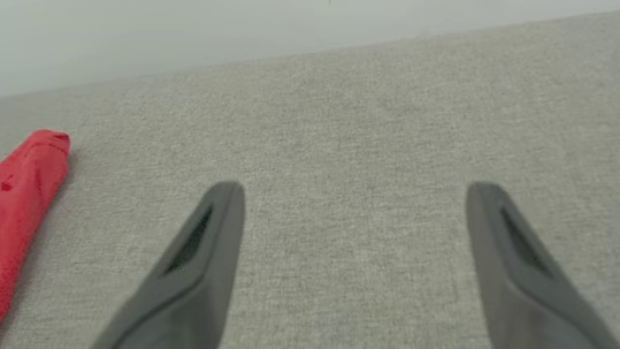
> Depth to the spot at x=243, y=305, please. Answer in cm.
24.7
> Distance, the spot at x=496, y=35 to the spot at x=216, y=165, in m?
0.228
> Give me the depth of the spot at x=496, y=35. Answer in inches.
15.9
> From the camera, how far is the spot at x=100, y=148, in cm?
36.8
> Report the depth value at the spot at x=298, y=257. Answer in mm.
261
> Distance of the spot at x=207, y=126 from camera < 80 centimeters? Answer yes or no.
yes
